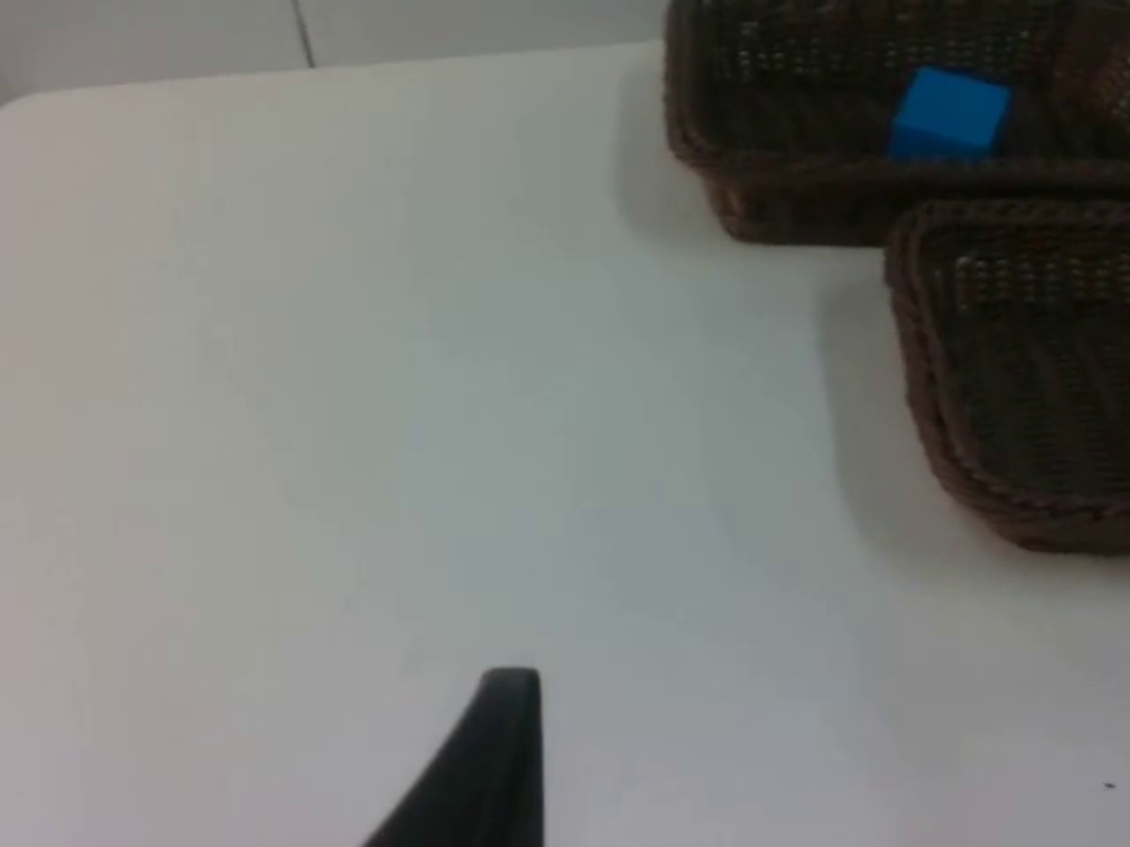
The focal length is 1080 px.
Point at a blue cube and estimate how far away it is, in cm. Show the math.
Location: (949, 113)
Edge pixels: (898, 111), (1000, 128)
Apparent span = sqrt((1000 - 898)^2 + (128 - 111)^2) = 103 px
Physical span: about 5.2 cm
Distance from the camera = focal length * physical span / apparent span = 1080 * 5.2 / 103 = 54.5 cm
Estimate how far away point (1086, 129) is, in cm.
64.0
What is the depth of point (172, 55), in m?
0.72
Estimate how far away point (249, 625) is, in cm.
45.4
